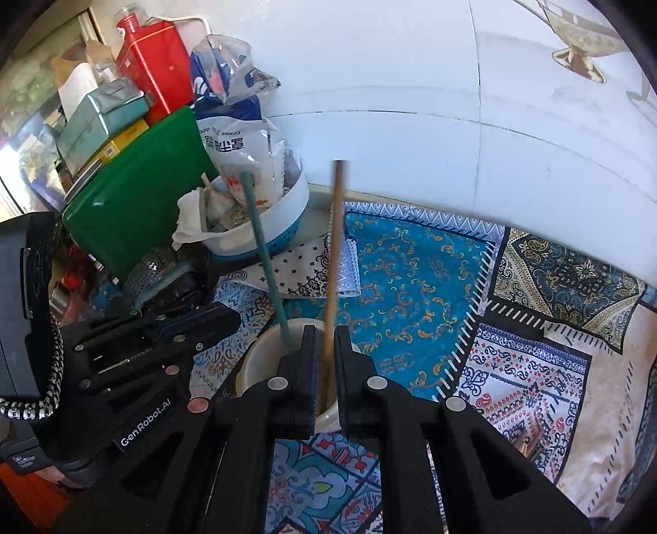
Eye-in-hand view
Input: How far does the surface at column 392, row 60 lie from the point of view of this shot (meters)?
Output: approximately 0.175 m
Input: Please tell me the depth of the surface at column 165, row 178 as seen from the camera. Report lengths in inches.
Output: approximately 13.2 in
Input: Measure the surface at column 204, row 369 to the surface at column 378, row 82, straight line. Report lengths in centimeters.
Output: approximately 40.2 cm
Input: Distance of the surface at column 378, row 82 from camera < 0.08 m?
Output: no
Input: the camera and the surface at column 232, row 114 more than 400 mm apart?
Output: no
